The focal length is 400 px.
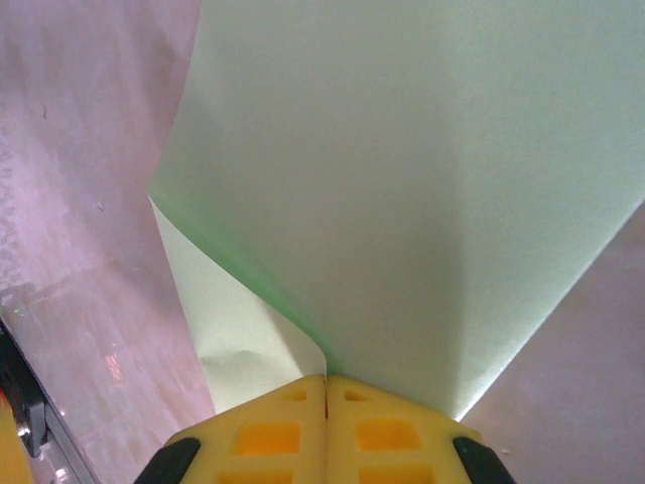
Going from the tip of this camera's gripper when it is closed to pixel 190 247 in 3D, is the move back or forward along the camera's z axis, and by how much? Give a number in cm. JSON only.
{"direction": "forward", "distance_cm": 2.6}

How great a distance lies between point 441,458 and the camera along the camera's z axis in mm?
58

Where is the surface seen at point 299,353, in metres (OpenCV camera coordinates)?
(-0.006, 0.026, 0.096)

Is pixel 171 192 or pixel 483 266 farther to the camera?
pixel 171 192

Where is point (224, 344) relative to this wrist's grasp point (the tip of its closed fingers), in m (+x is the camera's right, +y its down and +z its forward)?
(-0.029, -0.007, 0.021)

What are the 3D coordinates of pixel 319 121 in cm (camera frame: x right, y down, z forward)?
(-0.1, -2.5, 8.0)

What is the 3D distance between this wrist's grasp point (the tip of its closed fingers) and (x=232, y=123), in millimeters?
69

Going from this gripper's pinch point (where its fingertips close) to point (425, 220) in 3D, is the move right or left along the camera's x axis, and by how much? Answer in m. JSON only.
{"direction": "right", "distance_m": 0.017}

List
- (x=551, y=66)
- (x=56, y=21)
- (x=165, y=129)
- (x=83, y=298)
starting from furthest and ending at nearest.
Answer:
(x=83, y=298)
(x=56, y=21)
(x=165, y=129)
(x=551, y=66)

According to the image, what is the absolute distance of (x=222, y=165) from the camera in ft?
0.34

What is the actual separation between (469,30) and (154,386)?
0.520ft

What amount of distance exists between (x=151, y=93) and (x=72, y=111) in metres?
0.06

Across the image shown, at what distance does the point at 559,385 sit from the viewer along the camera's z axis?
0.200ft

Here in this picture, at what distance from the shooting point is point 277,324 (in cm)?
9.9

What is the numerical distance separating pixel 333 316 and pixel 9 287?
11.68 inches

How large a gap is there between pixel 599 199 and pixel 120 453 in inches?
9.09

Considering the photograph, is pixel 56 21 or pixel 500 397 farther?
pixel 56 21

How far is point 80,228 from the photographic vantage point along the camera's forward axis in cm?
17.3

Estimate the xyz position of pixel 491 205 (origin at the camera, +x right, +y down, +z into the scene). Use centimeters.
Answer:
(2.6, -0.6, 6.2)

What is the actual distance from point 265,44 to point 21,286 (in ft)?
0.86

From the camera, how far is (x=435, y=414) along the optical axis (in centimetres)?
7.1

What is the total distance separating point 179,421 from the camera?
0.15 m

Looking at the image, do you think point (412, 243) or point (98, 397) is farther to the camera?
point (98, 397)

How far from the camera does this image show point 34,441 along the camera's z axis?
0.971 ft

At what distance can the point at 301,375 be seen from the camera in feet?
0.32

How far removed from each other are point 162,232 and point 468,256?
98 mm

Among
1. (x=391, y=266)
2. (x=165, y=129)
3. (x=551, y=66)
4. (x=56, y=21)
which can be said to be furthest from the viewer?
(x=56, y=21)
